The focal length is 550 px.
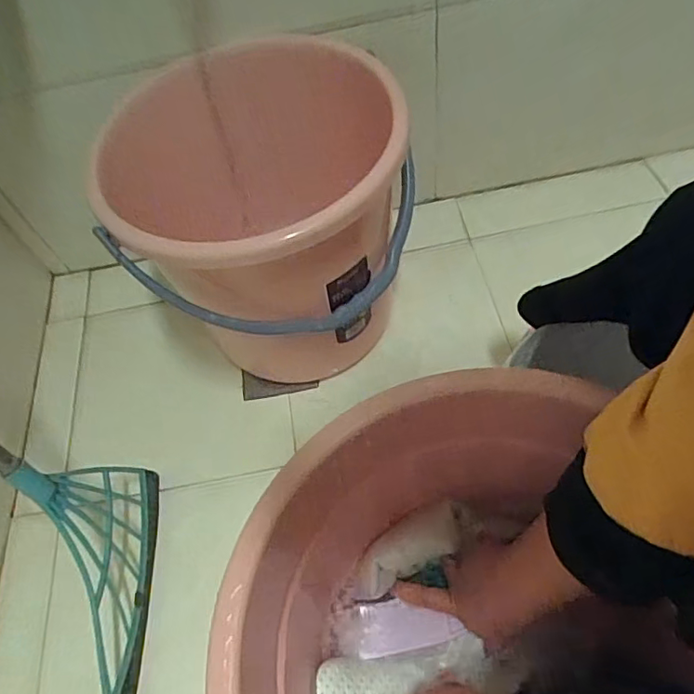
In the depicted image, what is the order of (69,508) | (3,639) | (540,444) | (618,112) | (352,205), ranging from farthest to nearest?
(618,112) → (3,639) → (69,508) → (352,205) → (540,444)

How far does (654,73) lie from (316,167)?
0.453m

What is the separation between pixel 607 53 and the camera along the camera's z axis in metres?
0.663

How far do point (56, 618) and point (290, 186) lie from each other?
21.88 inches

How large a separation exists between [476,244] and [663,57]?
1.026 feet

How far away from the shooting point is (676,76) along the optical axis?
0.706 m

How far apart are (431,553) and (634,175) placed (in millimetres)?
634

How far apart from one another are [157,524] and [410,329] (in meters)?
0.388

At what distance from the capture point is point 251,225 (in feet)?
2.325

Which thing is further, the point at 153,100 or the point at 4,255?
the point at 4,255

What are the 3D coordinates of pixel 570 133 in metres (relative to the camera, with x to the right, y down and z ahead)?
(0.306, -0.292, 0.757)

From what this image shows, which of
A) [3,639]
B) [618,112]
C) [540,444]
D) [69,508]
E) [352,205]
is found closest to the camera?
[540,444]

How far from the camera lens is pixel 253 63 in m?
0.537

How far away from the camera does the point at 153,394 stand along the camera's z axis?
2.445 feet

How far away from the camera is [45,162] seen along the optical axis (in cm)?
67.9

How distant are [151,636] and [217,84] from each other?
1.917ft

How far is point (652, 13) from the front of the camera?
0.631m

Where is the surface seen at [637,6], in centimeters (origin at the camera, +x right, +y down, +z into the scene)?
(32.5, -38.1, 61.8)

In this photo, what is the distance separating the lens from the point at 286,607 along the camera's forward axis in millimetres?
374

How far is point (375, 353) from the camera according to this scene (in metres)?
0.709

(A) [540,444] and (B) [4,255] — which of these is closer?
(A) [540,444]

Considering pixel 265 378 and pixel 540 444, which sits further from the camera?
pixel 265 378

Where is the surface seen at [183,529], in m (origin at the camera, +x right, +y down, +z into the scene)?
(-0.191, 0.214, 0.647)
